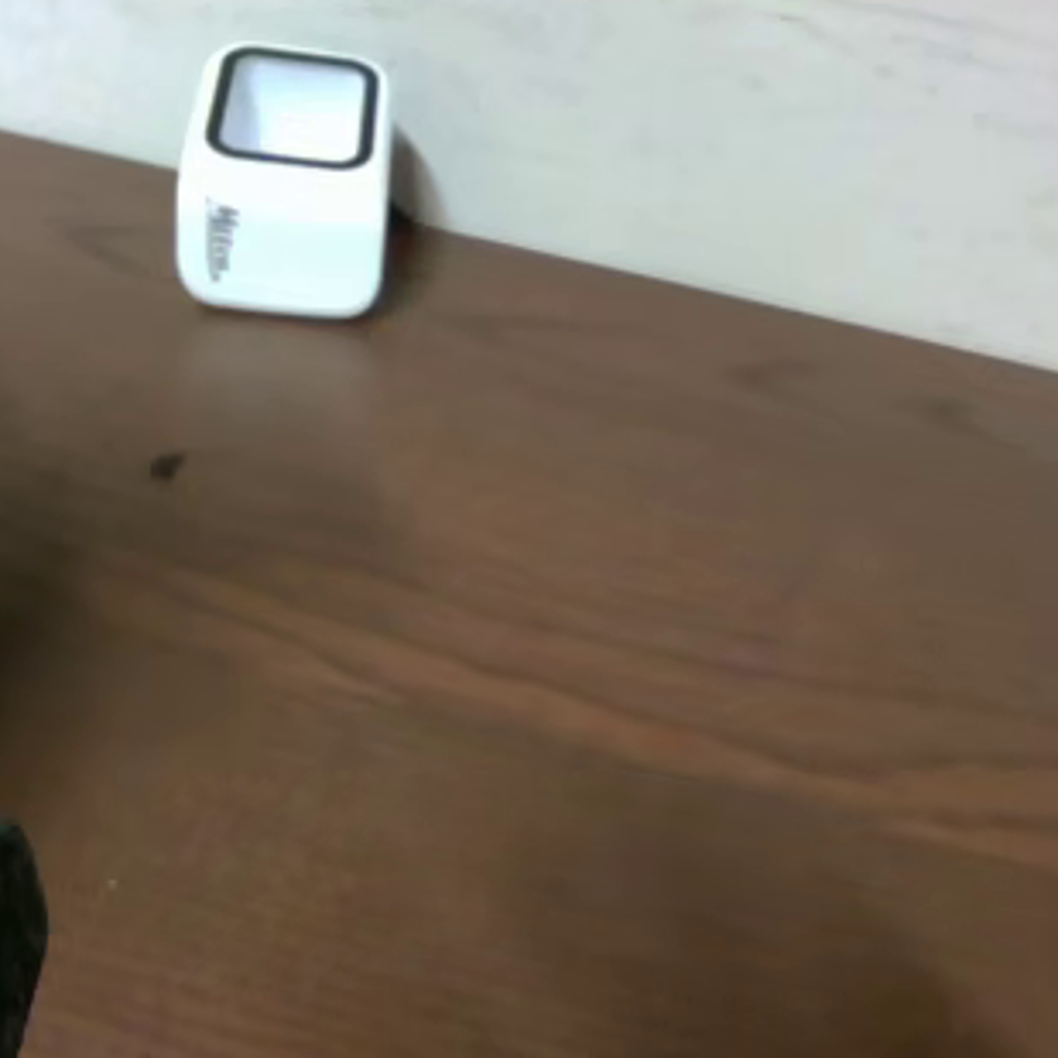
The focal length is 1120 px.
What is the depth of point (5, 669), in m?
0.302
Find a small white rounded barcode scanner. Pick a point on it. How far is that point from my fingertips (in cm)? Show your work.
Where the fingertips would meet: at (576, 914), depth ≈ 9.5 cm
Small white rounded barcode scanner: at (289, 131), depth ≈ 49.3 cm
Forward = object depth − fingertip depth = 49.3 − 9.5 = 39.8 cm
Right of the fingertips ≈ -12.9 cm
Down from the fingertips ≈ -20.1 cm
Total distance = √(forward² + right² + down²) = √(39.8² + (-12.9)² + (-20.1)²) = 46.4 cm
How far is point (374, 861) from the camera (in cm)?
27.1
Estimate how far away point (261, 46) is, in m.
0.517
